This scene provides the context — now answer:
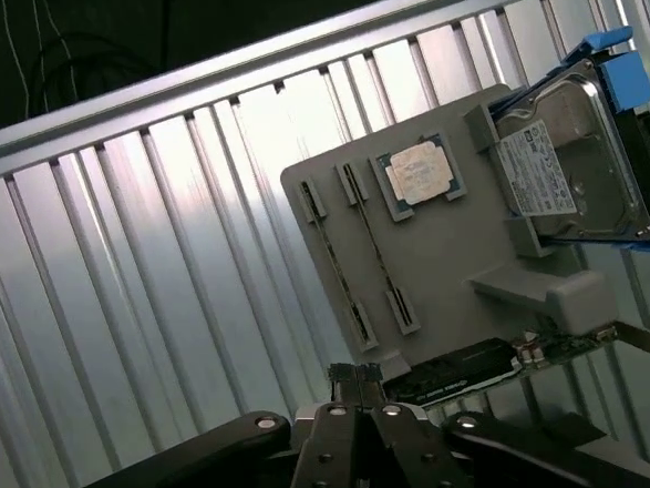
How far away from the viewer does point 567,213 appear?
27.7 centimetres

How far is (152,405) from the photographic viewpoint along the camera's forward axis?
36.8 centimetres

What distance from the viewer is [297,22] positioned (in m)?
1.156

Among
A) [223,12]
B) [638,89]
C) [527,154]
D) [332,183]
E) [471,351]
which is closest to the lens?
[638,89]

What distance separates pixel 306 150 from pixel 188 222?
0.378 feet

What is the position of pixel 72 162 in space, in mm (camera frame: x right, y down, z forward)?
(-211, -68, 364)

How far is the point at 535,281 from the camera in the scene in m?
0.282

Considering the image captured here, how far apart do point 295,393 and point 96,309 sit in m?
0.181

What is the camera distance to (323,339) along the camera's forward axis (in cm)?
36.8

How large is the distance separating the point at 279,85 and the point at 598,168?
249mm

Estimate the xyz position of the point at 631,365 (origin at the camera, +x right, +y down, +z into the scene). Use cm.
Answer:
(27.1, 10.7, 37.7)

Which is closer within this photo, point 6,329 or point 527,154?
point 527,154

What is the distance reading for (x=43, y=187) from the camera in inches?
14.37

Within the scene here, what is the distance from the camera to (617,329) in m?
0.284

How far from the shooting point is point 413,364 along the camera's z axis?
359 mm

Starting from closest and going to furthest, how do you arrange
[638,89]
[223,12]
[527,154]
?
[638,89] < [527,154] < [223,12]

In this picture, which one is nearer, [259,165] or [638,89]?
[638,89]

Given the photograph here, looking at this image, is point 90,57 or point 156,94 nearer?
point 156,94

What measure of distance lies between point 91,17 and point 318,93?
1149 millimetres

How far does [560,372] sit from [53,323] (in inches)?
17.18

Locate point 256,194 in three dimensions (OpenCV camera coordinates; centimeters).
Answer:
(-5.7, -4.1, 36.6)

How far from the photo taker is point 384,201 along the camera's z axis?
14.02 inches

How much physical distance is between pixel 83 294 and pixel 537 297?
347 mm
